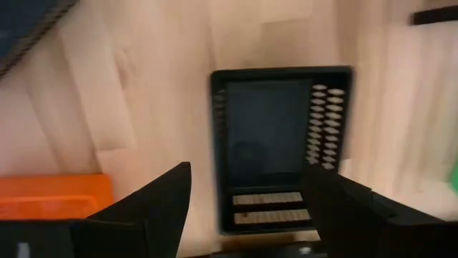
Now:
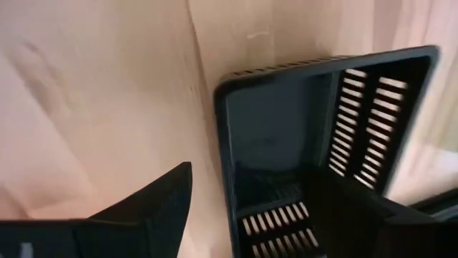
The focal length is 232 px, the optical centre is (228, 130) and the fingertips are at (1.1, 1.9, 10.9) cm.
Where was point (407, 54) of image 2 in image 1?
[331, 69]
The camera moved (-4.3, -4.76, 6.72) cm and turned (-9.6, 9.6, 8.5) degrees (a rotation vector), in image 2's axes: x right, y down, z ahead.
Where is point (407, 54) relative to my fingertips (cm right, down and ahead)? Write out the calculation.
Same point in image 1: (331, 69)
Lens distortion: small
Corrected for the turn = (331, 69) rotated by (9.6, -9.6, -8.5) degrees = (279, 18)
Shift in x = 279 − 407 = -128 px
Pixels from centre = 279 − 228 = 51 px
Depth = (focal length × move right − pixels from centre × move ahead) ÷ shift = (232 × (-4.3) − 51 × 6.72) ÷ (-128) = (-997.6 − 342.72) ÷ (-128) = -1340.32 ÷ (-128) = 10.5 cm
Right of the camera = (x − centre x) × depth ÷ focal length = (407 − 228) × 10.5 ÷ 232 = 8.1 cm
Down from the camera = (y − centre y) × depth ÷ focal length = (54 − 130) × 10.5 ÷ 232 = -3.4 cm
From the fingertips = (right, down, depth) − fingertips = (8.1, -3.4, 10.5) − (1.1, 1.9, 10.9) = (7.0, -5.3, -0.4) cm
Between the fingers? no
